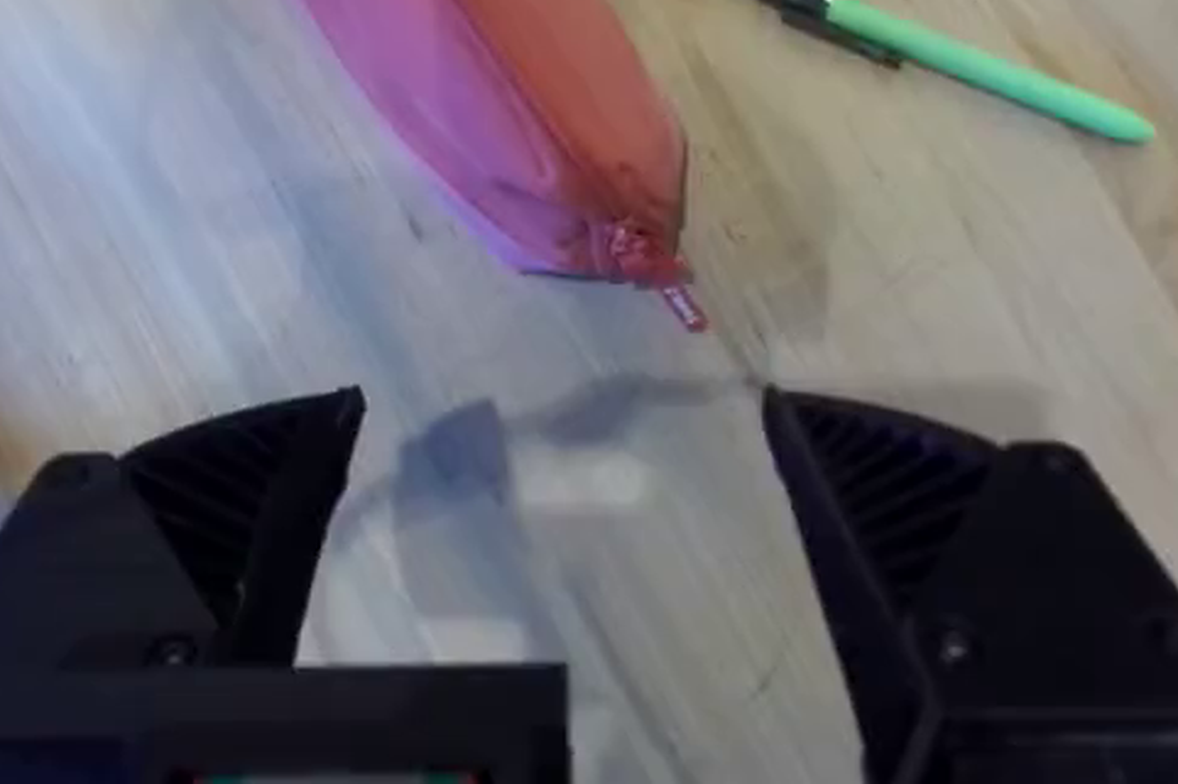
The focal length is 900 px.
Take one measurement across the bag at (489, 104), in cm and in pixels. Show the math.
Physical span ≈ 7.4 cm
Opposite edges: (417, 153), (615, 21)
Span in the image = √((615 - 417)² + (153 - 21)²) = 238 px
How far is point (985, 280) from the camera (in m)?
0.307
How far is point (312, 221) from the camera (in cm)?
33.1
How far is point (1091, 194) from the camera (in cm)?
30.3
